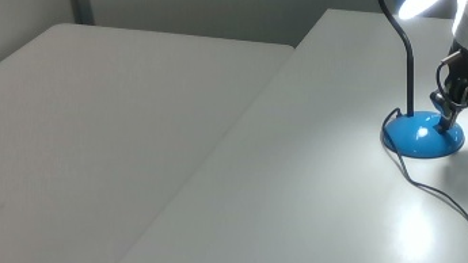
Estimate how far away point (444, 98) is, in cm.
128.2
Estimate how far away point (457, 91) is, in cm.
129.4
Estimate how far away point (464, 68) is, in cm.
124.8
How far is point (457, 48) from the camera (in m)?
1.238
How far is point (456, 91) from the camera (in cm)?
129.0
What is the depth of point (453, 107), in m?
1.331
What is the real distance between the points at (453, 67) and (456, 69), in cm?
0.6
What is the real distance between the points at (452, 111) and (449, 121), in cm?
2.8
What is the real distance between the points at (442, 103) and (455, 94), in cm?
3.0
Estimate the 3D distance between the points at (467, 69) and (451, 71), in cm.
3.0
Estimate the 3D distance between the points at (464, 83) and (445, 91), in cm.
3.5
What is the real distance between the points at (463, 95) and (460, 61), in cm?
7.3
